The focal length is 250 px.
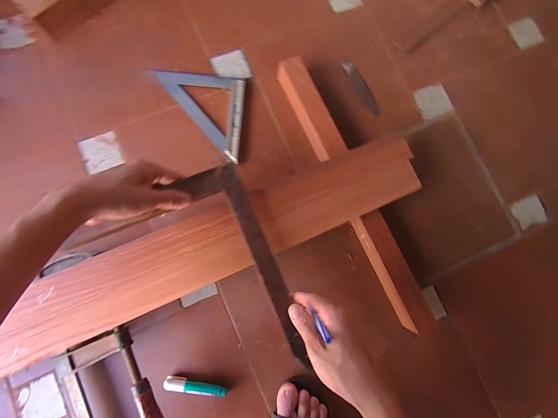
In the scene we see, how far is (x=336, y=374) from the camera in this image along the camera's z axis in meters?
0.264

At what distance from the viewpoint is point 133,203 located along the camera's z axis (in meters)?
0.290

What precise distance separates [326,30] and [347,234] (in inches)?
17.90

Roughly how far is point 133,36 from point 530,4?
0.884 metres

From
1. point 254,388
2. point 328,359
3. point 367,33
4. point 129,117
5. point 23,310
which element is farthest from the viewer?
point 367,33

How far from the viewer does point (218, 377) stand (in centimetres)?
45.0

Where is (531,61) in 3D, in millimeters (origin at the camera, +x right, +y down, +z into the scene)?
(575, -335, 572)

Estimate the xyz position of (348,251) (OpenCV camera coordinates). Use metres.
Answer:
(0.137, 0.082, 0.491)

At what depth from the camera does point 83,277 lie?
1.166 feet

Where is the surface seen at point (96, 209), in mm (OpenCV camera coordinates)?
(-195, 0, 268)

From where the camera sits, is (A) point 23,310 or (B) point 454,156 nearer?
(A) point 23,310

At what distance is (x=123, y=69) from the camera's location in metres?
0.508

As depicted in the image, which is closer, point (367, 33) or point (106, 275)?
point (106, 275)

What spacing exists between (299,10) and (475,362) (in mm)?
818

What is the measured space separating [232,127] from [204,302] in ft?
1.114

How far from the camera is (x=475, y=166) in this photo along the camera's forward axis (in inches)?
20.59

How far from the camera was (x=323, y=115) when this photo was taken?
465mm

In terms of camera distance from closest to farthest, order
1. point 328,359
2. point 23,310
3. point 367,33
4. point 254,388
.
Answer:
point 328,359 → point 23,310 → point 254,388 → point 367,33

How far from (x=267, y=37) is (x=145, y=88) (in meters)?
0.285

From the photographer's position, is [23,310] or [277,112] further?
[277,112]

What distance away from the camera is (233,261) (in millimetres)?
380

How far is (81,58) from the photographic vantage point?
1.656ft

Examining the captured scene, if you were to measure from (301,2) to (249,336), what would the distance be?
719mm
